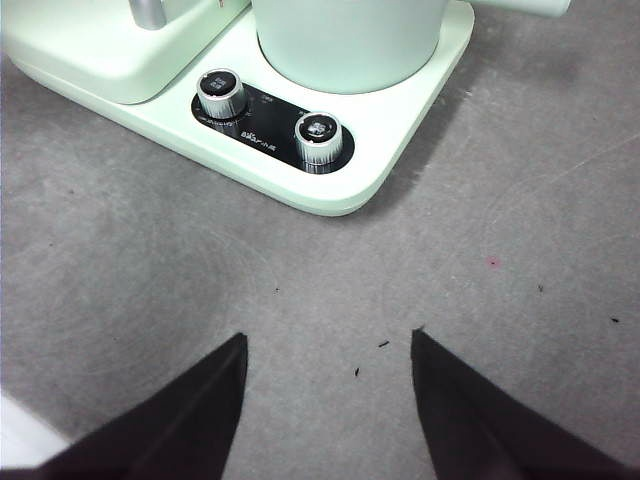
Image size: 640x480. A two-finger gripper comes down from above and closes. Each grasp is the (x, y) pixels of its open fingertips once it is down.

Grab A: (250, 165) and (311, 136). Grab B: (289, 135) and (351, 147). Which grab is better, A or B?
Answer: B

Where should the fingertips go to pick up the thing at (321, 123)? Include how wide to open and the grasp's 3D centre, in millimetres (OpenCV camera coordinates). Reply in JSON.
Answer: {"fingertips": [[282, 144], [356, 141]], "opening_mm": 54, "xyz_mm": [-6, -69, 325]}

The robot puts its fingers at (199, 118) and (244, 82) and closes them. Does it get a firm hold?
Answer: Yes

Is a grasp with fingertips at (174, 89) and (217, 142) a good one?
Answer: No

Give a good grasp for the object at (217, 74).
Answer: [[187, 109], [261, 92]]

